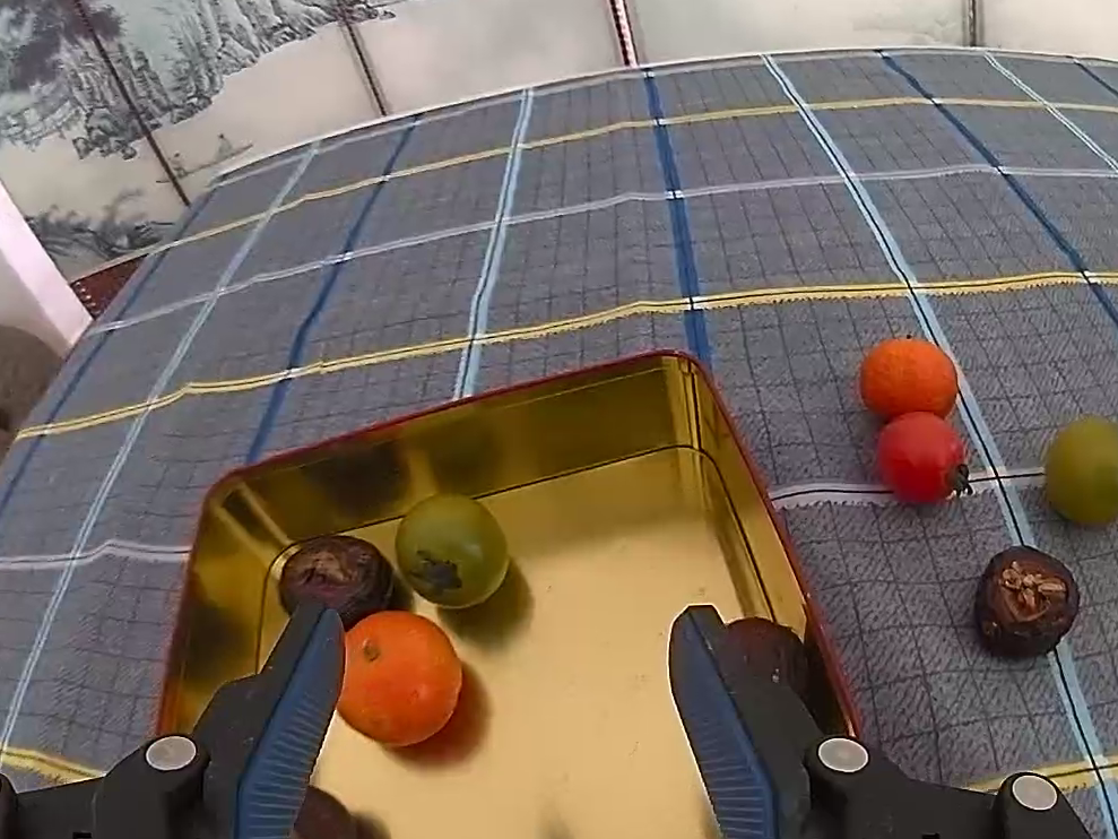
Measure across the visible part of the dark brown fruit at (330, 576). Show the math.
Real span: about 3.8 cm
Opposite edges: (285, 564), (392, 594)
Span in pixels = sqrt((392 - 285)^2 + (594 - 564)^2) = 111 px
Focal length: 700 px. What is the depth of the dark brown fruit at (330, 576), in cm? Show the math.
Distance from the camera = focal length * real span / span in pixels = 700 * 3.8 / 111 = 24.0 cm
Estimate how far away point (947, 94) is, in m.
0.389
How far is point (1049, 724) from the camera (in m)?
0.140
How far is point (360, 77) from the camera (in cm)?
106.7
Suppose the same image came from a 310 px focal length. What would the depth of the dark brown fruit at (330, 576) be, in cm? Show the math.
Distance from the camera = focal length * real span / span in pixels = 310 * 3.8 / 111 = 10.6 cm
